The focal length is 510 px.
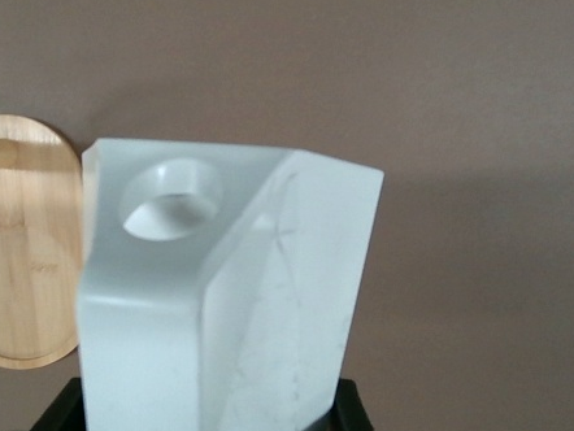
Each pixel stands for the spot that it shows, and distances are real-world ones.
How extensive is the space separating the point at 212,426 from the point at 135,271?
0.152 ft

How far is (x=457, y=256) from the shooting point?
450 millimetres

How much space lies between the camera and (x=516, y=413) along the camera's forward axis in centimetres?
46.9

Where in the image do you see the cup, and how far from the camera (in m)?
(251, 300), 0.125 m

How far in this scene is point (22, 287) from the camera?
0.41 metres

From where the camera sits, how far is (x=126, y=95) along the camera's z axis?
0.41m

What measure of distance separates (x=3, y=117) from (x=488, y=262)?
43.2 cm

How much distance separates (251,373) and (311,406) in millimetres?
26

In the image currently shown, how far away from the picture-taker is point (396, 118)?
1.425 feet

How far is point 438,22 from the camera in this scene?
1.408ft

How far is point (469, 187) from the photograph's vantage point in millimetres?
445

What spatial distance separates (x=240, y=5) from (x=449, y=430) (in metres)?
0.42

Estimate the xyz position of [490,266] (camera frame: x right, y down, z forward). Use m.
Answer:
(0.176, 0.045, 0.453)

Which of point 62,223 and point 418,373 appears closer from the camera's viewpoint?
point 62,223

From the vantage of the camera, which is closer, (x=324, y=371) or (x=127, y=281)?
(x=127, y=281)

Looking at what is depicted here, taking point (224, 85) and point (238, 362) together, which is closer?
point (238, 362)

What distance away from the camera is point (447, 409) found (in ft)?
1.52

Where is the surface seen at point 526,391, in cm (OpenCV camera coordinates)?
(21.5, 15.9, 46.7)
